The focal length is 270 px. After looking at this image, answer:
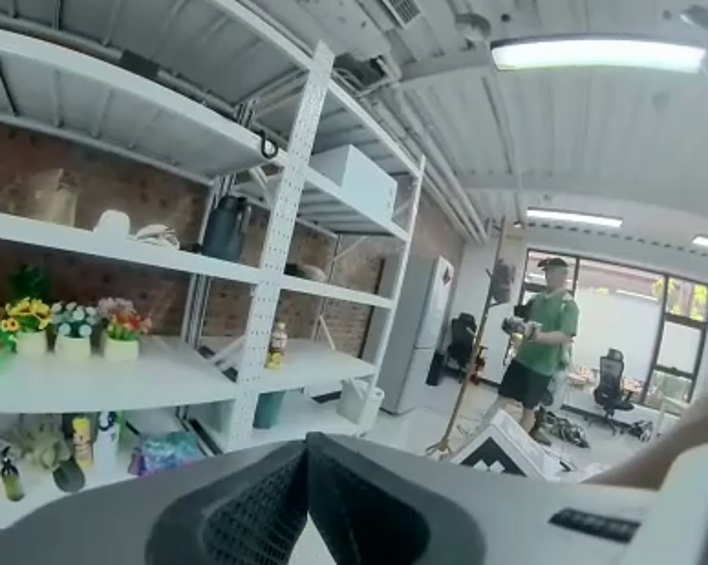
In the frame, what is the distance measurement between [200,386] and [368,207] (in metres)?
1.097

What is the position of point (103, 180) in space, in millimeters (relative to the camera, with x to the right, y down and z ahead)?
(-1074, -488, 896)

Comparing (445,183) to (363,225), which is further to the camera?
(445,183)

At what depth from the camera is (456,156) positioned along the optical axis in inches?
133.15

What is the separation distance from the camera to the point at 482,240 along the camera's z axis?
5330 millimetres

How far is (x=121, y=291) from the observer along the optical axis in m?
1.030

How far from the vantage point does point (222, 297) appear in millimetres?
1509

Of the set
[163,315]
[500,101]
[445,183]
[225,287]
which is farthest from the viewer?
[445,183]

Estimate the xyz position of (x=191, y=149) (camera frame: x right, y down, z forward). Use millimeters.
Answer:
(-598, -527, 899)

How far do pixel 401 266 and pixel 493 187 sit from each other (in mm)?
2710

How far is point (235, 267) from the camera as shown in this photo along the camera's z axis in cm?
82.6

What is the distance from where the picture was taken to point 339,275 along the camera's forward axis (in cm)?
237.6

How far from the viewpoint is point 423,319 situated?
252.3 cm

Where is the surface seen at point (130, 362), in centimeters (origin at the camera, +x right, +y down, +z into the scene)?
(-78.6, 28.0, 76.5)

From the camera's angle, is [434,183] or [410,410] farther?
[434,183]

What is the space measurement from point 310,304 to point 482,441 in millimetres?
1969

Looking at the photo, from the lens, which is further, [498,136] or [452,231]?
[452,231]

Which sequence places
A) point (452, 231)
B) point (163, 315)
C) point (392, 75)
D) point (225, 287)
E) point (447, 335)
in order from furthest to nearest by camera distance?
point (447, 335) > point (452, 231) > point (392, 75) > point (225, 287) > point (163, 315)

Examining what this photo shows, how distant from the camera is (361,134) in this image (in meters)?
1.434

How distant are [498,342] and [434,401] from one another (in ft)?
8.296

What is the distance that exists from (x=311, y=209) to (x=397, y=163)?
61.3 centimetres

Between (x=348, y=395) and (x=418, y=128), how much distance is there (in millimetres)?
2221

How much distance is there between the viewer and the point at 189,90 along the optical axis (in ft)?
3.538
